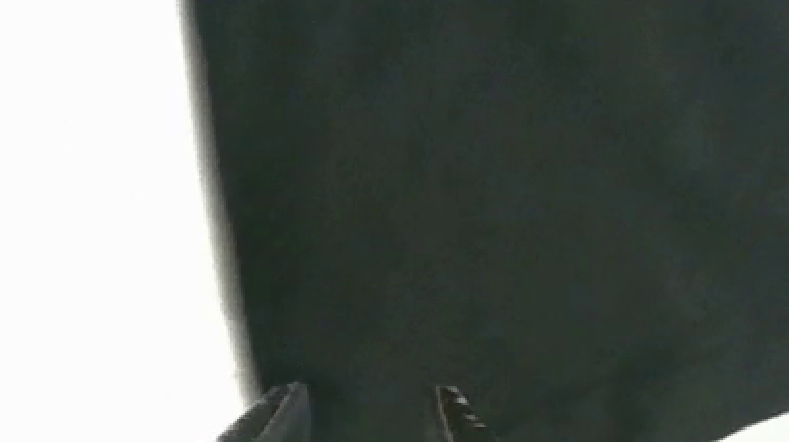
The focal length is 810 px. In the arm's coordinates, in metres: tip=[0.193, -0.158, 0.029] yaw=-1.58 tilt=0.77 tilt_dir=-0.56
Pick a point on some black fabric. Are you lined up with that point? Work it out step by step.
Black fabric: pixel (640, 121)
Going straight down, the gripper lands at: (315, 371)
Offset right in the picture ~ 0.081 m
Offset up in the picture ~ 0.050 m
Picture right, in the arm's axes = (cos(yaw), sin(yaw)) = (cos(-1.58), sin(-1.58)) = (-0.009, -1.000)
Picture up, in the arm's axes = (-sin(yaw), cos(yaw)) = (1.000, -0.009)
Move = offset right * picture right + offset up * picture up = 0.081 * (-0.009, -1.000) + 0.050 * (1.000, -0.009) = (0.049, -0.081) m
New position = tip + move = (0.193, -0.158) + (0.049, -0.081) = (0.242, -0.239) m
Length of the move = sqrt(0.049**2 + (-0.081)**2) = 0.095 m
Lined up (within 0.02 m)? 0.095 >= 0.02, so no
